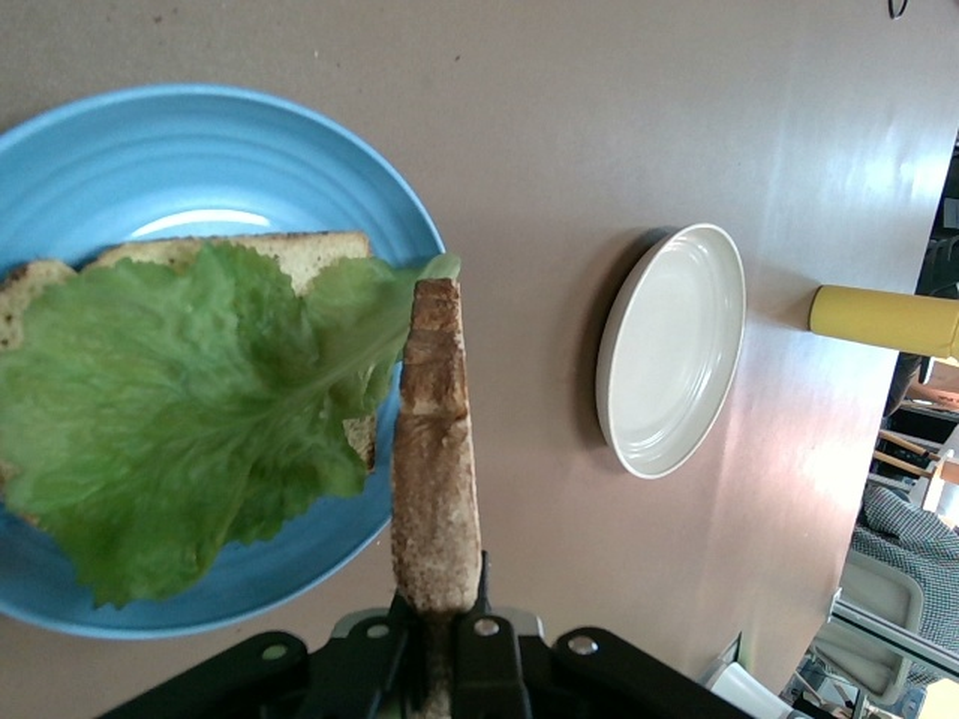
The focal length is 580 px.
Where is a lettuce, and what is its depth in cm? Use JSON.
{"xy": [167, 403], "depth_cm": 19.3}
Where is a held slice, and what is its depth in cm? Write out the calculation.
Pixel: (436, 450)
Endpoints: (393, 499), (477, 495)
Size in pixels = √((477 − 393)² + (499 − 495)²) = 84 px
Actual size ≈ 1.9 cm
Depth = focal length × actual size / size in pixels = 580 × 1.9 / 84 = 13.1 cm
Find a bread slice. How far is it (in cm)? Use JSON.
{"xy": [313, 255], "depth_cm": 22.8}
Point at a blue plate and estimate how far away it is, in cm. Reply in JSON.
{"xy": [180, 137], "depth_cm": 19.2}
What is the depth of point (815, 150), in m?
0.604
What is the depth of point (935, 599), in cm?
158.1
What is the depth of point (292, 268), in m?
0.222
